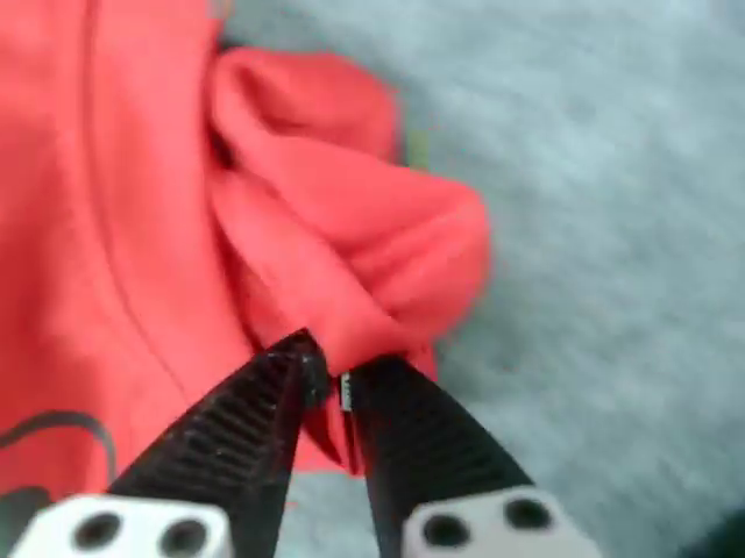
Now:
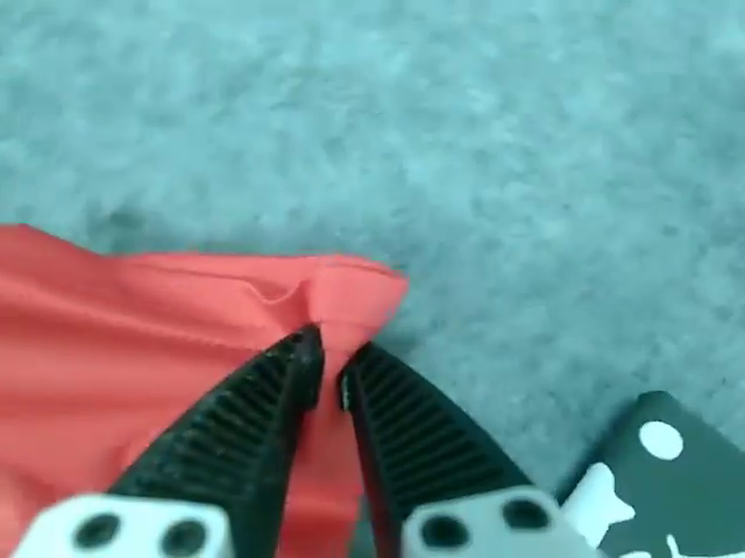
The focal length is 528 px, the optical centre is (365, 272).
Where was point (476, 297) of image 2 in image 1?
[726, 291]
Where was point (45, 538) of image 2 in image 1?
on the gripper
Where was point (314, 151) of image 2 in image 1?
[554, 118]
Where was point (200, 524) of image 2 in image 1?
on the gripper
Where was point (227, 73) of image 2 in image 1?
[457, 21]
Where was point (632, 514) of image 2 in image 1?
out of view
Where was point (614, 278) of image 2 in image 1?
out of view
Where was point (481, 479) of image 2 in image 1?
on the gripper
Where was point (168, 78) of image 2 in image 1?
[383, 31]
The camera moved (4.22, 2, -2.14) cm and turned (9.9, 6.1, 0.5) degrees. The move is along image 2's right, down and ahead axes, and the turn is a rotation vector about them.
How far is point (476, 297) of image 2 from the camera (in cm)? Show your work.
Match in image 1: (726, 291)
Lens distortion: small
With the camera's turn undone = (726, 291) rotated by (-9.9, -6.1, -0.5) degrees = (655, 377)
Shift in x = 655 - 476 = 179 px
Pixels from centre = 655 - 365 = 290 px
Depth = (focal length · move right - pixels from centre · move ahead) / shift = (528 · 4.22 - 290 · (-2.14)) / 179 = (2228.16 - (-620.6)) / 179 = 2848.76 / 179 = 15.9 cm
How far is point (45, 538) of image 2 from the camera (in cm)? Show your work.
Match in image 1: it moves with the camera, so can't triangulate
Estimated depth ≈ 7.0 cm
